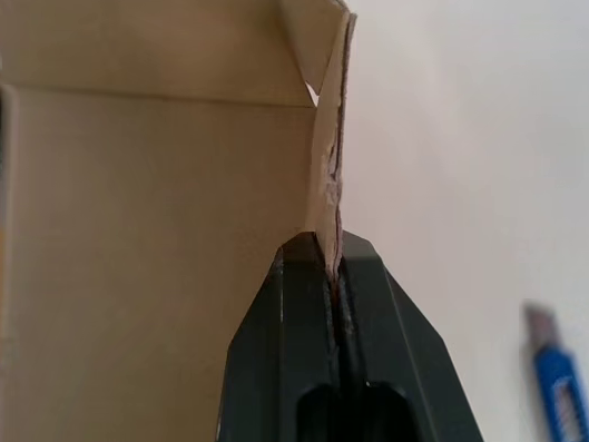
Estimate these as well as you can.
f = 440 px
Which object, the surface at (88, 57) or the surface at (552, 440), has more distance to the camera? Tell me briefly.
Looks like the surface at (552, 440).
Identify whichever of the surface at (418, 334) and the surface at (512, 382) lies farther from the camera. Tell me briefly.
The surface at (512, 382), by depth.
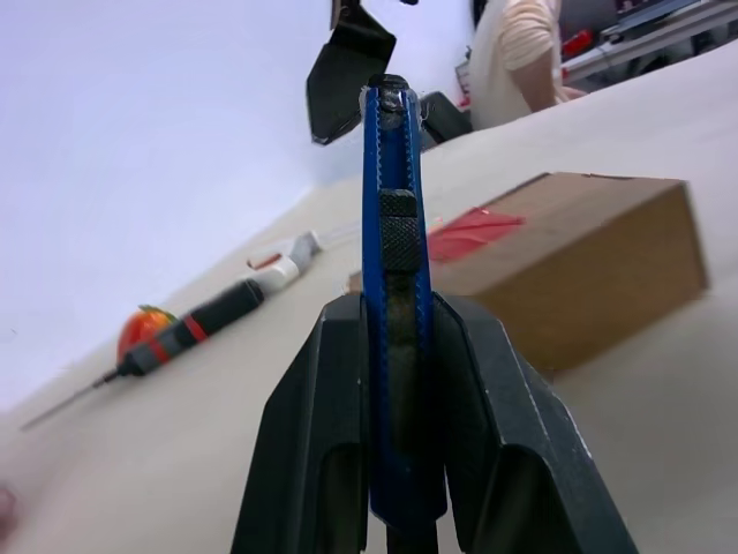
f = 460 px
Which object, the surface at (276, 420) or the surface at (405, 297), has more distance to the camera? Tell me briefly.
Looks like the surface at (405, 297).
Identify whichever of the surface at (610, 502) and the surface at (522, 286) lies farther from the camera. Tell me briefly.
The surface at (522, 286), by depth.
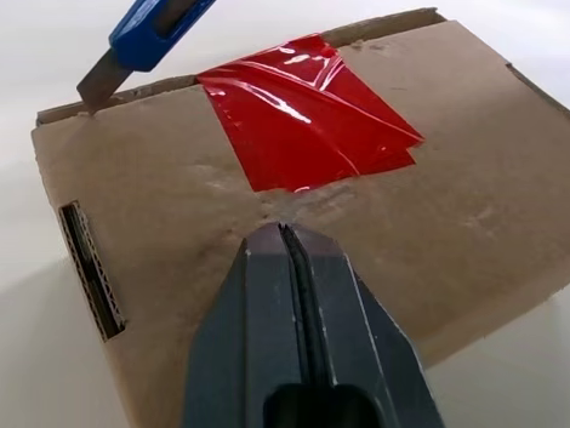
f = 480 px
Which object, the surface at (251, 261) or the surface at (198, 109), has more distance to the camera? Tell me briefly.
Looks like the surface at (198, 109).
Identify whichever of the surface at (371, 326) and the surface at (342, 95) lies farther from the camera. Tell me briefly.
The surface at (342, 95), by depth.
